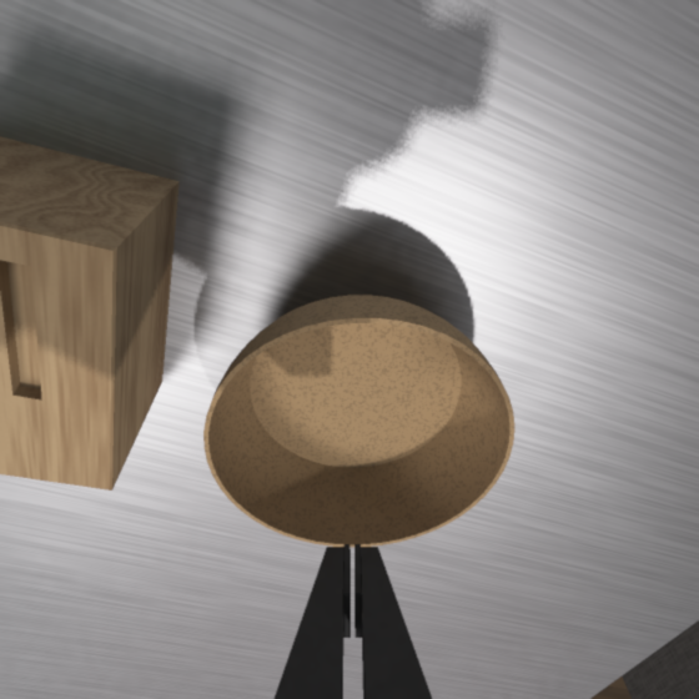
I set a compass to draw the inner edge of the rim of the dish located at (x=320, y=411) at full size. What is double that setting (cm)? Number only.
7.7
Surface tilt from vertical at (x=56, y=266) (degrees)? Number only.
90
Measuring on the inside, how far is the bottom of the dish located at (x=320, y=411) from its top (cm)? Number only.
2.4
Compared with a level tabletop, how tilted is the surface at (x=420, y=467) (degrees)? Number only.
64
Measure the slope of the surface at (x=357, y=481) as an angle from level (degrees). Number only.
63
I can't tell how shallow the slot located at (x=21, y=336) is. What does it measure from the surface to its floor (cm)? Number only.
0.3
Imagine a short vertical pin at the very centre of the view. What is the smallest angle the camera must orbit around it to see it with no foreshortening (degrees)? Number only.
57
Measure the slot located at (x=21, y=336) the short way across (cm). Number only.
0.6
